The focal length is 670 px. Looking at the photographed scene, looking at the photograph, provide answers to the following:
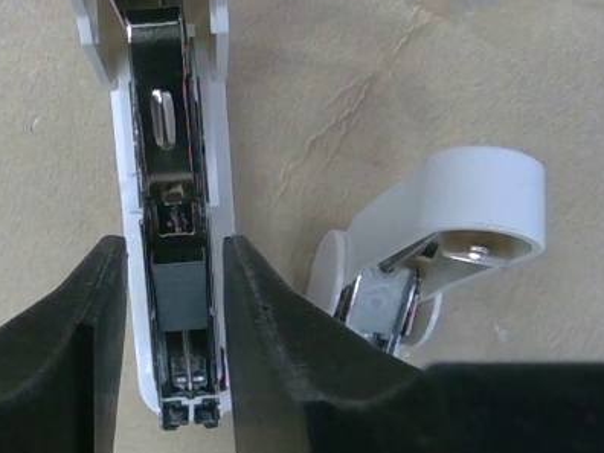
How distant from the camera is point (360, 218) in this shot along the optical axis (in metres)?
0.163

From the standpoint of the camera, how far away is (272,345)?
0.086 m

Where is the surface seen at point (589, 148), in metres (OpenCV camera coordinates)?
(0.077, -0.022, 0.197)

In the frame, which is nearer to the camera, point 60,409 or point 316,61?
point 60,409

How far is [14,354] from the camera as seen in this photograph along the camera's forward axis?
0.077 meters

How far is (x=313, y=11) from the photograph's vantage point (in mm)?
176

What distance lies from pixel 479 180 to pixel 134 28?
0.073m

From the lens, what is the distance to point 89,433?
82 mm

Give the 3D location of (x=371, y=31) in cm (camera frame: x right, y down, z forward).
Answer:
(1.8, -5.2, 18.0)

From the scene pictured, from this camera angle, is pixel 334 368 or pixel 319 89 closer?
pixel 334 368

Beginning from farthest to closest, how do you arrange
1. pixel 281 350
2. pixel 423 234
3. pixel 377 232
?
pixel 377 232
pixel 423 234
pixel 281 350

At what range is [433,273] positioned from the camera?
166 mm

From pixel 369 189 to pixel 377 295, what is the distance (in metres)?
0.031

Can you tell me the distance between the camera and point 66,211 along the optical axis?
0.576 feet

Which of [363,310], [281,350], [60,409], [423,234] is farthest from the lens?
[363,310]

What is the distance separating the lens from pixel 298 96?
180 millimetres

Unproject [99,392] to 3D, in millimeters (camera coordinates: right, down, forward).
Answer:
(-29, 24, 92)

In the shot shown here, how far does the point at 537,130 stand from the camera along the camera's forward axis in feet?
0.634

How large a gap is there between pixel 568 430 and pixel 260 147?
151mm

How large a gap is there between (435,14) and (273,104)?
0.161ft

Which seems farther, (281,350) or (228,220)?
(228,220)

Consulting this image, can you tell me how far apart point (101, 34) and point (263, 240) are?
82 millimetres

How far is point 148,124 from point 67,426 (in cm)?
8.8
